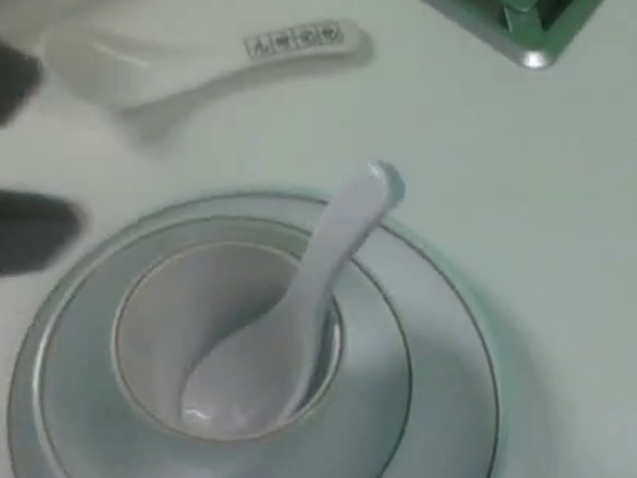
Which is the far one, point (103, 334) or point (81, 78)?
Point (81, 78), I'd say.
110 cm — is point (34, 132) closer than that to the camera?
yes
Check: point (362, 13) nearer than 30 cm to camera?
no
